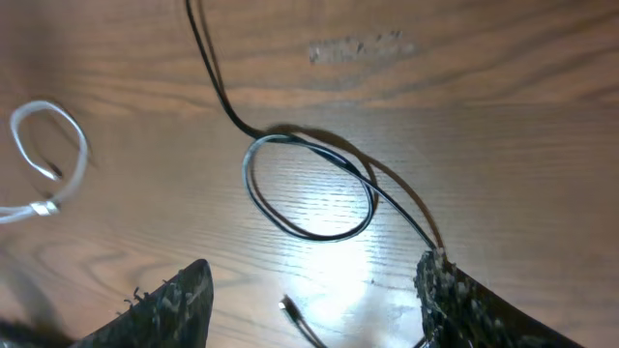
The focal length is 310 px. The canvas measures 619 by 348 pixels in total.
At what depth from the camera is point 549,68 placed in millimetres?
204

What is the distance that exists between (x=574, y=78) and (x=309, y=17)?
0.19 m

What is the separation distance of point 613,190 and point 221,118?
0.31 metres

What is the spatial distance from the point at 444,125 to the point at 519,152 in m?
0.06

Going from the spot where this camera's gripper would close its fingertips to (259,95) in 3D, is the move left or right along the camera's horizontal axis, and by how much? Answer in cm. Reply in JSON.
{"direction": "left", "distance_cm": 4.2}

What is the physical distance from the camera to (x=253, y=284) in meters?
0.35

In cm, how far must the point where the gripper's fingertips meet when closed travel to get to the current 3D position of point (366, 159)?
18.2

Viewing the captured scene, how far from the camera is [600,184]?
21.1cm

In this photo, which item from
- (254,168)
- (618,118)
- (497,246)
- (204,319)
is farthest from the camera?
(254,168)

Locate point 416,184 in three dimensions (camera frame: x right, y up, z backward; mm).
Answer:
(89, -9, -255)

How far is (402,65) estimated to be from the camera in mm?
235

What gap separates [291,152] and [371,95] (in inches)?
3.42

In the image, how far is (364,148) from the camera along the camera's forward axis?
0.26m

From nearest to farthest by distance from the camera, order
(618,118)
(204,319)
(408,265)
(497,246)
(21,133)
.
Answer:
(204,319), (618,118), (497,246), (408,265), (21,133)

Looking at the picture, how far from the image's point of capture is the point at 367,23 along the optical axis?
235mm

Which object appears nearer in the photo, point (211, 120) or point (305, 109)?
point (305, 109)

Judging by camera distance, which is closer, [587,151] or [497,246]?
[587,151]

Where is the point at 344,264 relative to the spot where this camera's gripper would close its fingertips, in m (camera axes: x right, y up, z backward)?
(0.036, -0.052, -0.203)

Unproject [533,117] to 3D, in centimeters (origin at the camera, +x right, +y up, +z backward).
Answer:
(15.6, 3.8, -21.4)

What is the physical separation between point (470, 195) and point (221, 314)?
31.0cm

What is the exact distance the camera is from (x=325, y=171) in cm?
28.0

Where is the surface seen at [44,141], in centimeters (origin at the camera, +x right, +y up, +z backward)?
(-34.5, 4.1, -40.9)

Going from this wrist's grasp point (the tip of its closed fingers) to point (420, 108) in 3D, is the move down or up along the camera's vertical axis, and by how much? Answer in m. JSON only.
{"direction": "up", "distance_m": 0.084}

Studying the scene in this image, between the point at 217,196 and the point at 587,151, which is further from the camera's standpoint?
the point at 217,196

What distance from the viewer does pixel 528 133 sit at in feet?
0.71

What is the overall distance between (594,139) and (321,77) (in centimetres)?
19.4

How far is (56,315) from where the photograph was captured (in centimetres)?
52.4
